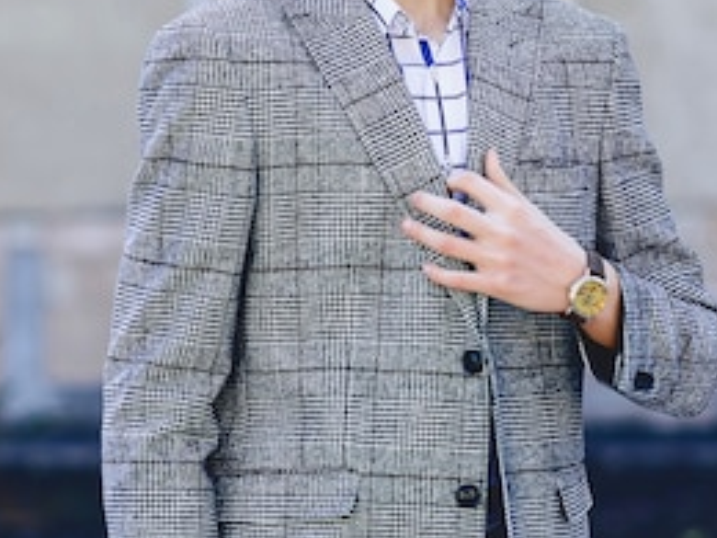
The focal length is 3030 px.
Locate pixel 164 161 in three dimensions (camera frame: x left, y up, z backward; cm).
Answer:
(21, 11, -325)

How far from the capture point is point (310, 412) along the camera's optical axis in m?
3.27

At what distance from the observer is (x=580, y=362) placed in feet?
11.2

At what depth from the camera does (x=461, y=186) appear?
3234mm

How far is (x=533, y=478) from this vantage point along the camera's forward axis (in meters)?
3.31

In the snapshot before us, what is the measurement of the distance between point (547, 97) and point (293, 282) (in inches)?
14.4

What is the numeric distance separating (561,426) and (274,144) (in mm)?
451

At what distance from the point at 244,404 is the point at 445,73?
44 cm

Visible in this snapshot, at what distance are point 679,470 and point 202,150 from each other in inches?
479

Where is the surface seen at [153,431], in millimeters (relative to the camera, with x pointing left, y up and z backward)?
(216, -171, -3221)

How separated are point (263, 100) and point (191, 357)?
290 millimetres

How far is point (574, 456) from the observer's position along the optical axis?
3388 mm

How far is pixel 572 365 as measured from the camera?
3.41m

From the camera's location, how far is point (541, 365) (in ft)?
11.0

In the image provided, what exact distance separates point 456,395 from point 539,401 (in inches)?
4.9

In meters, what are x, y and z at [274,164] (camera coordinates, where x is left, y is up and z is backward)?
(0.09, 0.11, -3.28)

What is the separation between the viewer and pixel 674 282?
135 inches

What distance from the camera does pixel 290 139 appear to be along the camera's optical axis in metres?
3.28
